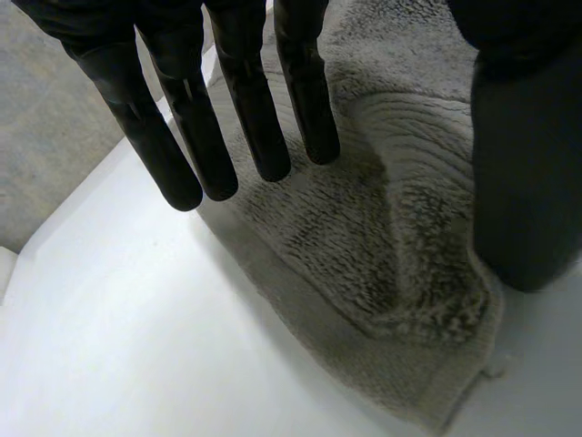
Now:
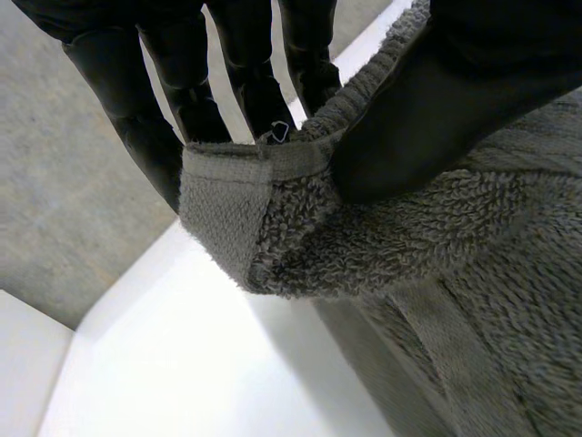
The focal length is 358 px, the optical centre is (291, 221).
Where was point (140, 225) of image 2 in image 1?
[73, 158]
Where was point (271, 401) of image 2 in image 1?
[161, 219]
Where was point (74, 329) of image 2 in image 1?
[17, 252]
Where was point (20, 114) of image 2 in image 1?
out of view
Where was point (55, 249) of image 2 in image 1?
out of view
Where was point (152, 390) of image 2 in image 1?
[88, 247]
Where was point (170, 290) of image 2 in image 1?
[101, 195]
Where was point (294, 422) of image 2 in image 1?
[171, 221]
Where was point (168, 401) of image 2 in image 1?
[99, 247]
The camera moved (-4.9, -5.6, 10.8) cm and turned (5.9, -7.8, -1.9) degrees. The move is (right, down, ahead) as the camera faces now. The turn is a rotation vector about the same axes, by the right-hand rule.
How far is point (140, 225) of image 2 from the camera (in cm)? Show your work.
Match in image 1: (73, 158)
Lens distortion: small
Corrected for the turn = (73, 158) rotated by (-5.9, 7.8, 1.9) degrees = (139, 193)
Parallax in y = 193 - 225 = -32 px
Pixels from centre = 193 - 221 = -28 px
Depth = (focal length × move down - pixels from centre × move ahead) / parallax = (358 × (-5.6) - (-28) × 10.8) / (-32) = (-2004.8 - (-302.4)) / (-32) = -1702.4 / (-32) = 53.2 cm
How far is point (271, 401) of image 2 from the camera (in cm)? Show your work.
Match in image 1: (161, 219)
Lens distortion: small
Corrected for the turn = (161, 219) rotated by (-5.9, 7.8, 1.9) degrees = (213, 252)
Parallax in y = 252 - 401 = -149 px
Pixels from centre = 252 - 221 = 31 px
Depth = (focal length × move down - pixels from centre × move ahead) / parallax = (358 × (-5.6) - 31 × 10.8) / (-149) = (-2004.8 - 334.8) / (-149) = -2339.6 / (-149) = 15.7 cm
